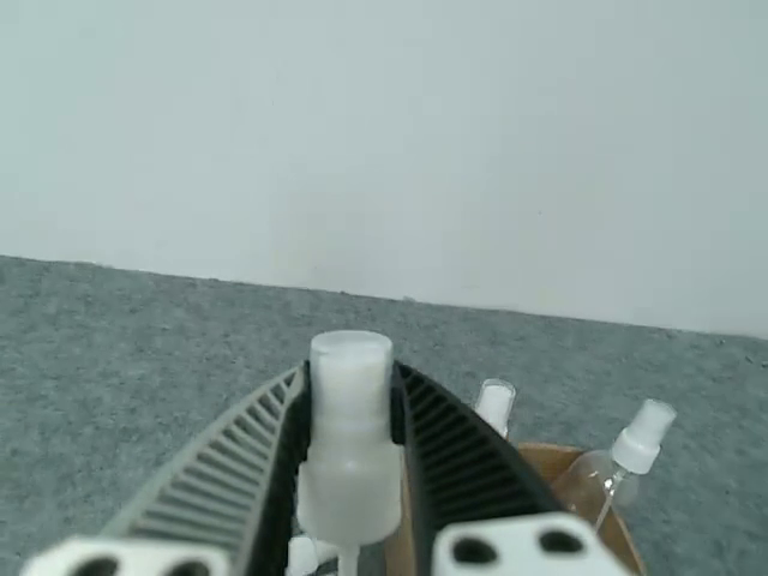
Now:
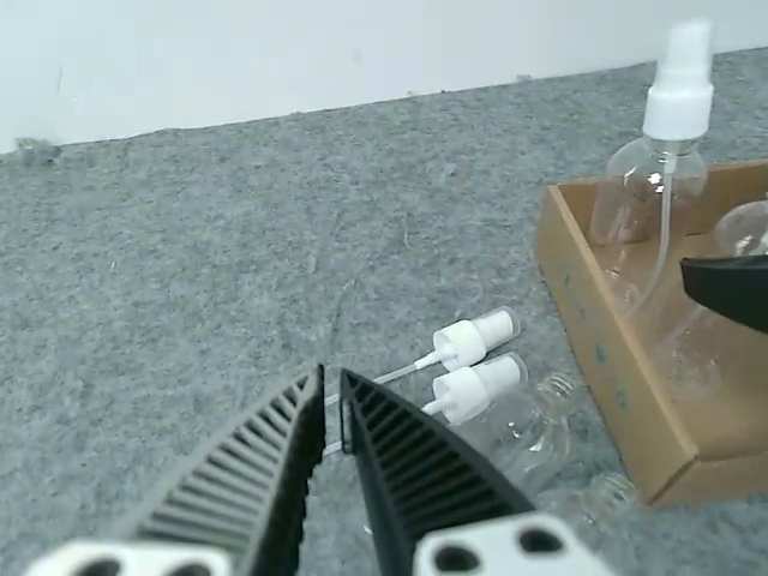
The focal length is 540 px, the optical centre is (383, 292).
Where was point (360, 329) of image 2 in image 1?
hidden
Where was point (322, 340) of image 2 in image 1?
hidden
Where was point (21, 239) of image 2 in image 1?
out of view
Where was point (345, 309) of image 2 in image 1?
hidden
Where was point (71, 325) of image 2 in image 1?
out of view
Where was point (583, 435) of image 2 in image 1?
out of view
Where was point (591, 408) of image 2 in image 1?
out of view
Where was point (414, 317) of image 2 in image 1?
hidden
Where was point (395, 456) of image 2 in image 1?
on the gripper
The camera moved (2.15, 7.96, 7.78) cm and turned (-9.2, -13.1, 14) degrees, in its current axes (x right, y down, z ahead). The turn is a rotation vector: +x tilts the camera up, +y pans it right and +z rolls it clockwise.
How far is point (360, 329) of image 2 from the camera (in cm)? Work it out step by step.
Match in image 1: hidden, so can't triangulate
Depth: about 31.0 cm
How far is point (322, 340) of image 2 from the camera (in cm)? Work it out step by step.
Match in image 1: hidden, so can't triangulate
Depth: about 30.7 cm
